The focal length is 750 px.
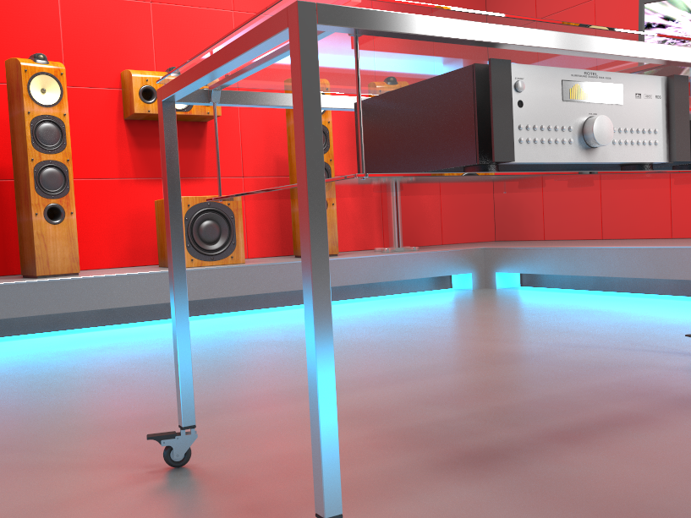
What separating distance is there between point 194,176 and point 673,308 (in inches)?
106

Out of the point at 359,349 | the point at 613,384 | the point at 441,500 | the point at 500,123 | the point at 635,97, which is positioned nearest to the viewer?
the point at 500,123

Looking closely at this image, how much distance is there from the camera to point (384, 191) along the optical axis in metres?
1.32

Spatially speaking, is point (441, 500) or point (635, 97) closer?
point (441, 500)

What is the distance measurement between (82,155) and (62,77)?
639mm

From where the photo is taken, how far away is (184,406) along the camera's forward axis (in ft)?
4.37

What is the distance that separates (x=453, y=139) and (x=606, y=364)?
3.93 ft

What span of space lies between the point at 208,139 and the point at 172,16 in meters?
0.72

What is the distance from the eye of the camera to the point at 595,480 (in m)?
1.17

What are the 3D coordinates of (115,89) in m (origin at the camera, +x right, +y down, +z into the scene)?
(-1.28, -0.95, 4.20)

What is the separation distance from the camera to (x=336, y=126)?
491 cm

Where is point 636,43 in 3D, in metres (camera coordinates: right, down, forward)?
(0.44, -0.33, 1.14)

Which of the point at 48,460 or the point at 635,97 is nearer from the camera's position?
the point at 635,97

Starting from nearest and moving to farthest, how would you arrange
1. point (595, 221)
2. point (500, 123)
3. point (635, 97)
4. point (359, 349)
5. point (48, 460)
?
point (500, 123), point (635, 97), point (48, 460), point (359, 349), point (595, 221)

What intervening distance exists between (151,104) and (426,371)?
262cm

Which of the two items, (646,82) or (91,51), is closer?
(646,82)

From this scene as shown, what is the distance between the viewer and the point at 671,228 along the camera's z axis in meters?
4.32

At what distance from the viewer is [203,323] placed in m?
3.51

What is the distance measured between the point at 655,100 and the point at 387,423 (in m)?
0.81

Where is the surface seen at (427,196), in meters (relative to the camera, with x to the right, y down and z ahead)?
(0.58, -0.44, 5.29)

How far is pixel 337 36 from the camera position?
106 centimetres

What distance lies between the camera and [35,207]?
11.4ft

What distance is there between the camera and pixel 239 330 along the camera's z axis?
10.4ft
